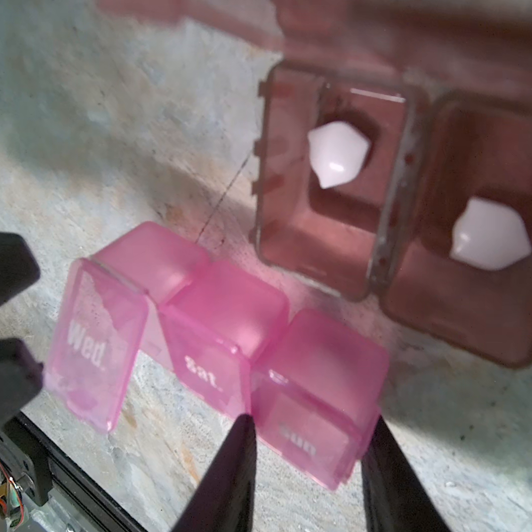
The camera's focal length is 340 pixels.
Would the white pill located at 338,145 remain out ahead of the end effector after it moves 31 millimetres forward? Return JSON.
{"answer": false}
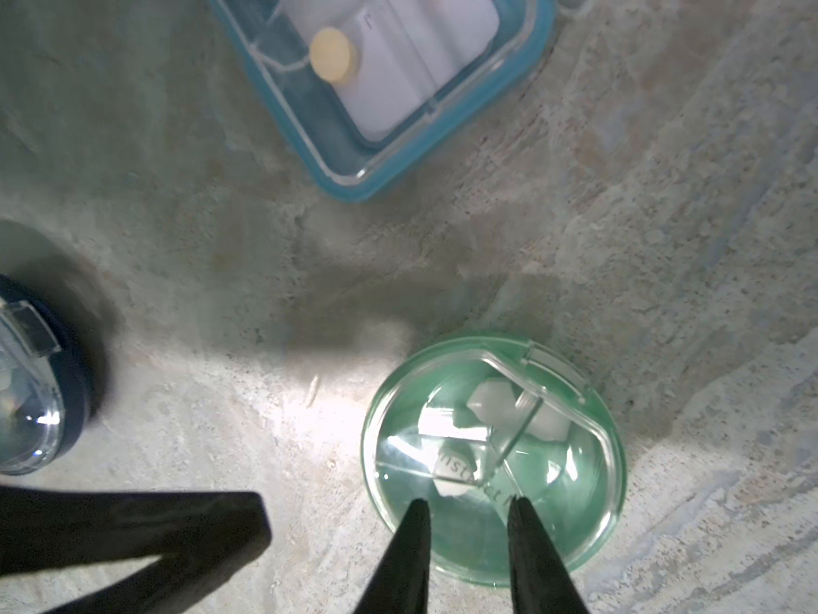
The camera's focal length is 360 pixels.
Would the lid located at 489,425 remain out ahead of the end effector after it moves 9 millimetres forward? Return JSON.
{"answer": true}
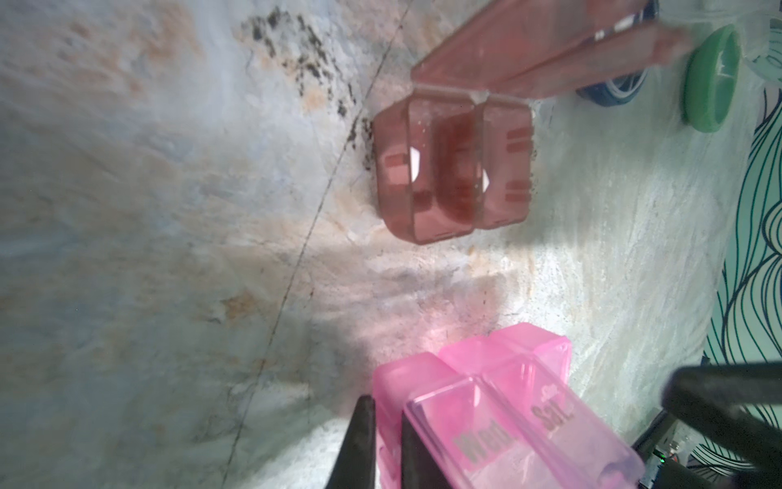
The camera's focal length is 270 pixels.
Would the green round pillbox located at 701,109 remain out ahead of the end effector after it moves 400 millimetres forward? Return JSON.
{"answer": false}
